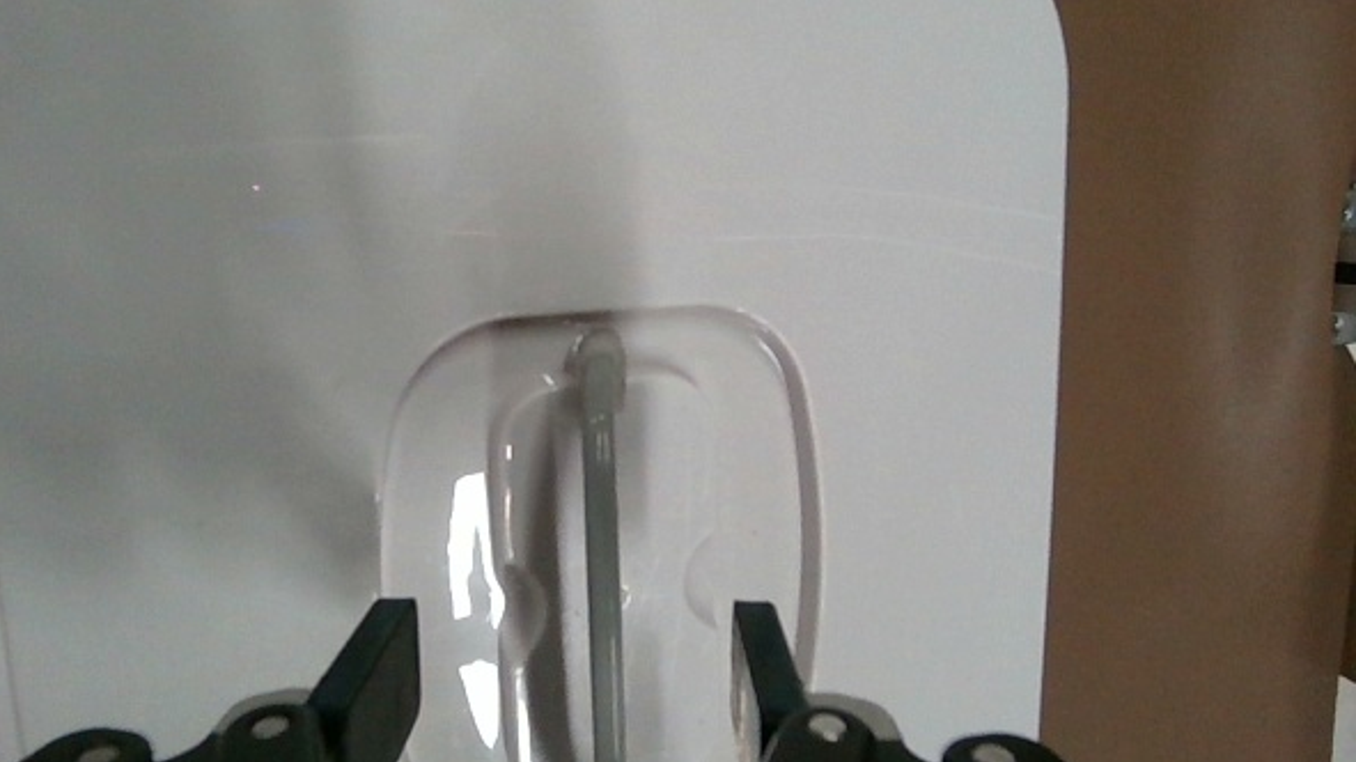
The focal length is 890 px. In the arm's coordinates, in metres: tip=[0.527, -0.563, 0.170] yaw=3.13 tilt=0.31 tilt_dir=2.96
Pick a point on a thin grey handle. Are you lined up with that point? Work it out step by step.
Thin grey handle: pixel (604, 581)
Going straight down, the gripper lands at: (541, 611)
Offset right in the picture ≈ 0.012 m
Offset up in the picture ≈ 0.008 m
Picture right, in the arm's axes = (cos(yaw), sin(yaw)) = (cos(3.13), sin(3.13)) = (-1.000, 0.012)
Picture up, in the arm's axes = (-sin(yaw), cos(yaw)) = (-0.012, -1.000)
Move = offset right × picture right + offset up × picture up = 0.012 × (-1.000, 0.012) + 0.008 × (-0.012, -1.000) = (-0.012, -0.008) m
New position = tip + move = (0.527, -0.563) + (-0.012, -0.008) = (0.515, -0.571) m
Length of the move = √((-0.012)² + (-0.008)²) = 0.014 m
Lined up (within 0.02 m)? 0.014 < 0.02, so yes
